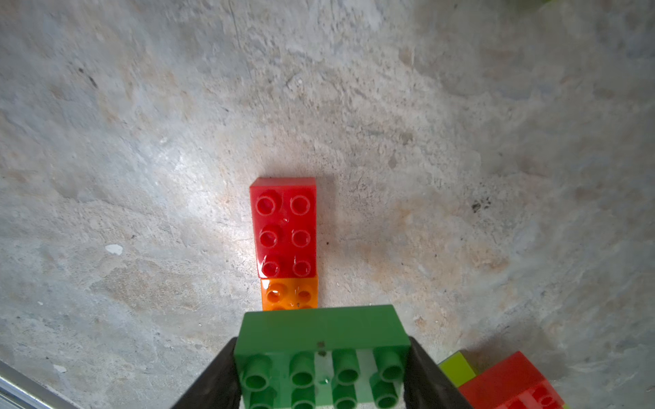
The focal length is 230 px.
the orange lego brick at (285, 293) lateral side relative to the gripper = left
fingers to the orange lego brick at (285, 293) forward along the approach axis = 3.1 centimeters
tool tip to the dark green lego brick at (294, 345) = 1.8 centimeters
